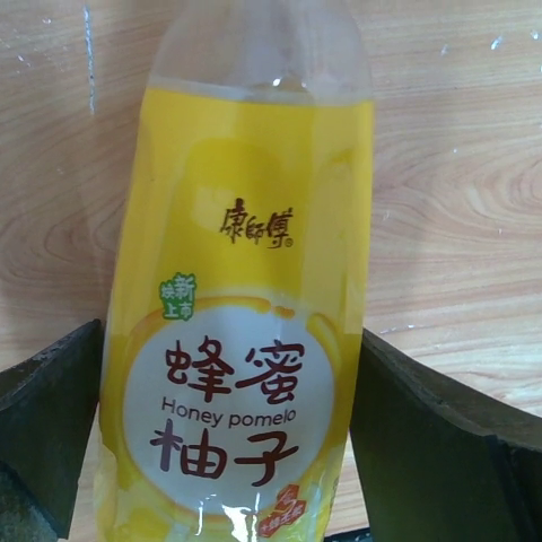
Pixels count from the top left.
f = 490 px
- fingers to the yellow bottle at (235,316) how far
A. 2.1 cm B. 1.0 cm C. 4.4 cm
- C
